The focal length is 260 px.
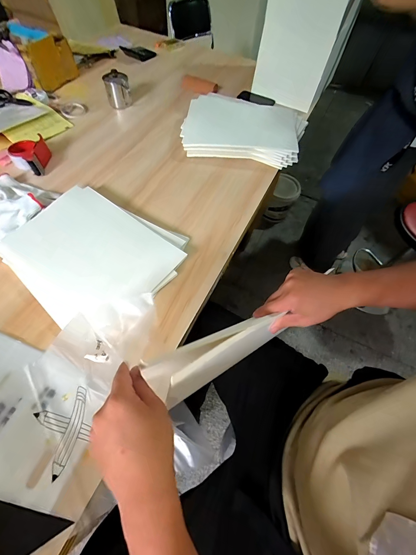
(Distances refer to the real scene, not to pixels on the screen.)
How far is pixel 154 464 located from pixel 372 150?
1262 mm

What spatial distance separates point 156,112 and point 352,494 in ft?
4.07

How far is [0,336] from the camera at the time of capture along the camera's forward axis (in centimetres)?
53.9

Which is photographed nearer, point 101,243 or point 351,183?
point 101,243

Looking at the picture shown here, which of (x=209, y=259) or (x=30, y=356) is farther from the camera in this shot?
(x=209, y=259)

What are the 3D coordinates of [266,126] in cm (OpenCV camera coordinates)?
(21.5, -55.2, 95.6)

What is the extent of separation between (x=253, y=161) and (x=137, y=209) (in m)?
0.43

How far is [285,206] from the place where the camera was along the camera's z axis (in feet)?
5.51

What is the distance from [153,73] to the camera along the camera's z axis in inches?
49.66

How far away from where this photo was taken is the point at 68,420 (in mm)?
464

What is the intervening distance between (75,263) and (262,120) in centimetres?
80.3

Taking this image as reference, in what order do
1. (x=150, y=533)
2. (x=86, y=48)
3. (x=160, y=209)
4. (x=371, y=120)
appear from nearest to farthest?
(x=150, y=533)
(x=160, y=209)
(x=371, y=120)
(x=86, y=48)

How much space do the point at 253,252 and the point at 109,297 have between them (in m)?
1.26

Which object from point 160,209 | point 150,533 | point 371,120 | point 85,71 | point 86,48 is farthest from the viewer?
point 86,48

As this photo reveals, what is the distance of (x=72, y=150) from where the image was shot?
869 millimetres

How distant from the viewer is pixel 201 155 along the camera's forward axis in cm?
86.9

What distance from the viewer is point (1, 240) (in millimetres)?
648

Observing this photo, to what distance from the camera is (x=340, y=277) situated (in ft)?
1.32

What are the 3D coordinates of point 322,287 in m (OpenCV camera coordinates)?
(0.170, 0.015, 0.390)

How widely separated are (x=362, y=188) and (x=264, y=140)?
1.678ft

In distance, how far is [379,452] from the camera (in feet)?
0.94

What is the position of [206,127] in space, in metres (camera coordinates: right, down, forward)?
(-0.006, -0.603, 1.057)
